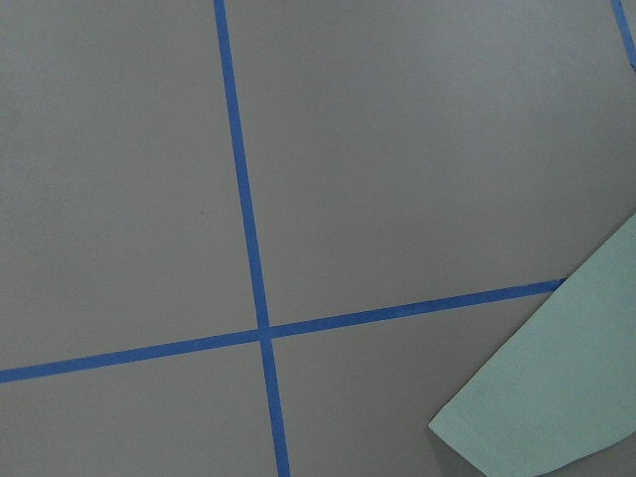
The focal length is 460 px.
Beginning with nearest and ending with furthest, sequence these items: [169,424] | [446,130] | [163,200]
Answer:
[169,424], [163,200], [446,130]

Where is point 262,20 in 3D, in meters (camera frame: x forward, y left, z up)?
(0.437, 0.053, 0.209)

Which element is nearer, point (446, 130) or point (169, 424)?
point (169, 424)

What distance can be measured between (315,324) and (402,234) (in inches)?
4.39

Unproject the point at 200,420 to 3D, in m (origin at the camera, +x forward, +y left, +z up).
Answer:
(0.379, 0.097, -0.147)

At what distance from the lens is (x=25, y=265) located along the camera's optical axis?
389 millimetres

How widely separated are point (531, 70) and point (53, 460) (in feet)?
1.792

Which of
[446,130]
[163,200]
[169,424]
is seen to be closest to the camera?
[169,424]

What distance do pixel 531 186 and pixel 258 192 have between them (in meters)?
0.251

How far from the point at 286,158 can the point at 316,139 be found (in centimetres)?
3.3

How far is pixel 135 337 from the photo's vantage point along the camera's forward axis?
38.6 centimetres

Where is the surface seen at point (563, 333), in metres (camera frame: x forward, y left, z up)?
(0.405, -0.215, -0.081)

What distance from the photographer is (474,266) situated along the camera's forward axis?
0.412 m

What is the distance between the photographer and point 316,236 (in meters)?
0.408

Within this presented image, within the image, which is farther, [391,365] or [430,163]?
[430,163]

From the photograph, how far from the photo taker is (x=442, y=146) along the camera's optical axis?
42.9 centimetres

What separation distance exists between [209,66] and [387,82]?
0.166m

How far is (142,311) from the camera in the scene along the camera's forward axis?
1.277ft

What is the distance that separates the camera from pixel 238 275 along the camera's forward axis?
0.399m

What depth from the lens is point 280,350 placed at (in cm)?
39.1

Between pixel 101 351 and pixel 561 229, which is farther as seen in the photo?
pixel 561 229

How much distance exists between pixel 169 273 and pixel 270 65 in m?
0.212

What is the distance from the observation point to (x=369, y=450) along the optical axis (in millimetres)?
383
